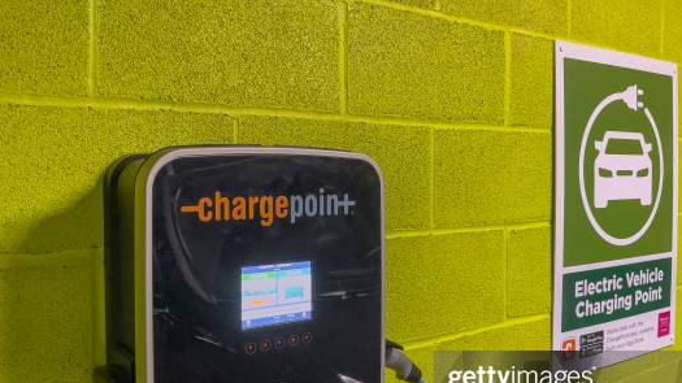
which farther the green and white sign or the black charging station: green and white sign
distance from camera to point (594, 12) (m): 2.87
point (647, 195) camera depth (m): 3.06
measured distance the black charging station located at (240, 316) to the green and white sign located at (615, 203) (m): 1.33
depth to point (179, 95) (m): 2.02
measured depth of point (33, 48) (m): 1.86
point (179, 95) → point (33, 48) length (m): 0.25
